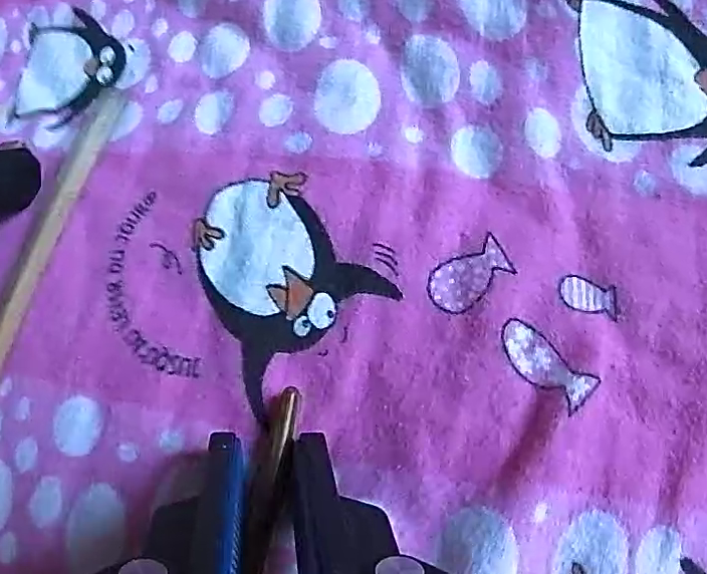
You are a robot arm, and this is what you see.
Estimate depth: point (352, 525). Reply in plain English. Around 9.4 centimeters.
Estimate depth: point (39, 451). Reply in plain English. Around 13.4 centimeters.
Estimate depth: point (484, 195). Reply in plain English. Around 14.4 centimeters.
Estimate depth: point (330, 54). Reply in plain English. Around 16.8 centimeters.
